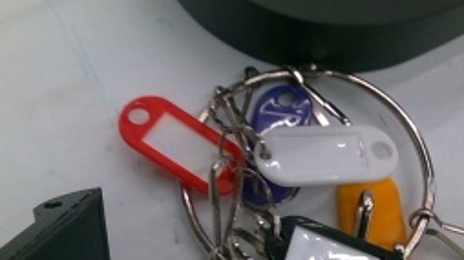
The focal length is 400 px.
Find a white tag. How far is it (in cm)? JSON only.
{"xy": [316, 154], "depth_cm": 13.0}
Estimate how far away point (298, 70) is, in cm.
15.1
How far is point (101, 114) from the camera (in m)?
0.149
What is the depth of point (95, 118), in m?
0.149
